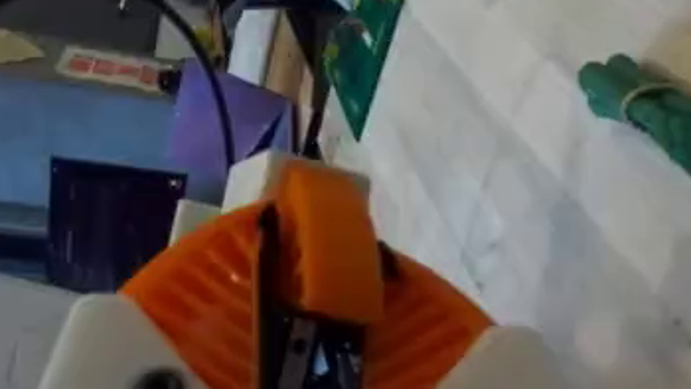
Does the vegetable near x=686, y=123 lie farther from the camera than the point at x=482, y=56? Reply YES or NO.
NO

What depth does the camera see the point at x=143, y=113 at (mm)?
3025 millimeters

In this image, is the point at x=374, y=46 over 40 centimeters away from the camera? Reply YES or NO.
YES

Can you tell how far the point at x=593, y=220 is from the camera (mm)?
340 millimeters

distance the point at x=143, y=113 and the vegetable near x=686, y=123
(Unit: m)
2.954 meters

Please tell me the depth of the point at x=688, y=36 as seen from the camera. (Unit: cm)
29.9 centimeters

